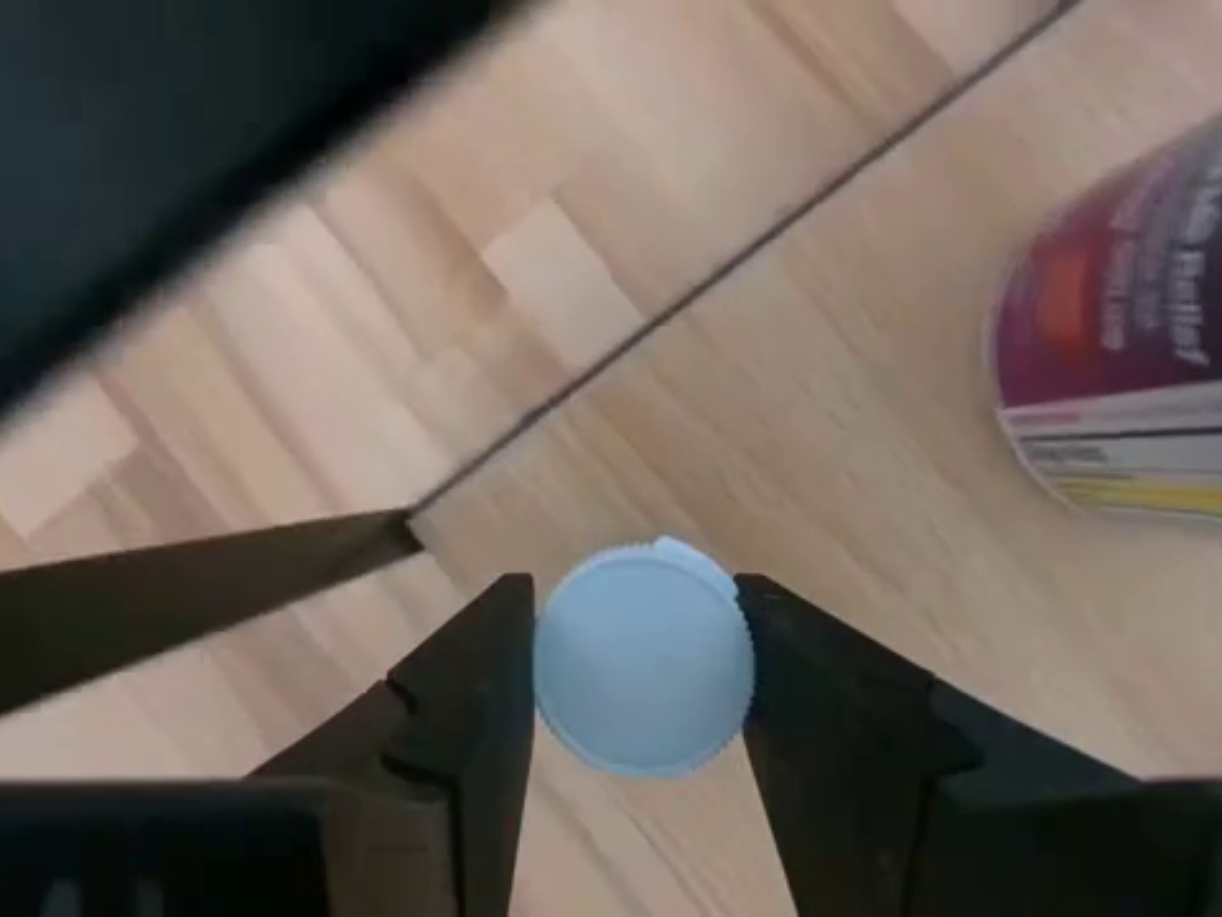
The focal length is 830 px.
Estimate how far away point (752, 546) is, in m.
0.156
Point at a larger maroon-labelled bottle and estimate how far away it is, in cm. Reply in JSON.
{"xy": [1207, 304], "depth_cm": 8.9}
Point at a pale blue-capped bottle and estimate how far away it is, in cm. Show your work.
Location: (642, 655)
Endpoints: (644, 543), (644, 775)
Size in the image = 775 - 543 = 232 px
Physical size ≈ 2.7 cm
Distance = focal length × physical size / size in the image = 830 × 2.7 / 232 = 9.7 cm
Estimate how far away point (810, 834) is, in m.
0.080
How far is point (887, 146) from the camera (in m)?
0.156
